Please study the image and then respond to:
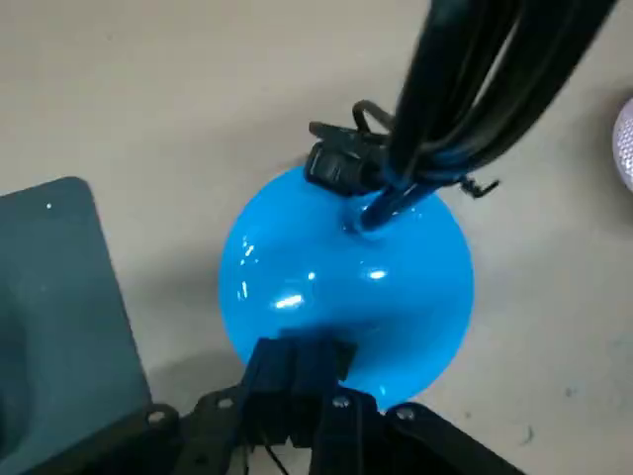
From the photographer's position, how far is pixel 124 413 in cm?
20.1

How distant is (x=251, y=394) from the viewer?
11.0 centimetres

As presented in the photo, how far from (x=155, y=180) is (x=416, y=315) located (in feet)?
0.532

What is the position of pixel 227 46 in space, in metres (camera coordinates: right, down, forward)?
(-0.054, -0.114, 0.222)

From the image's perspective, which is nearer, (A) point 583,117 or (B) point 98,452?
(B) point 98,452

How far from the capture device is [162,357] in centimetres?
20.5

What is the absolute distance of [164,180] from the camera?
213 mm

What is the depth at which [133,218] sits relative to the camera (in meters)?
0.210

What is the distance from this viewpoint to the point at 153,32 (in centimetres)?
22.0

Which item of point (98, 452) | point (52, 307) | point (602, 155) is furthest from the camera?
point (602, 155)

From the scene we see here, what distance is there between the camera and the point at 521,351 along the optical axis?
0.218 m

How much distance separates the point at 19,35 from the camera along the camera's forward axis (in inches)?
8.47

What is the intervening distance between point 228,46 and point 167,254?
0.126 metres

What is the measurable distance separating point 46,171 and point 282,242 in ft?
0.448

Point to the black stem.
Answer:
(465,89)

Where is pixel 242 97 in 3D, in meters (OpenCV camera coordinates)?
(-0.044, -0.083, 0.220)

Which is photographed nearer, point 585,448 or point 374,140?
point 374,140

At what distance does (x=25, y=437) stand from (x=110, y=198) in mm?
131
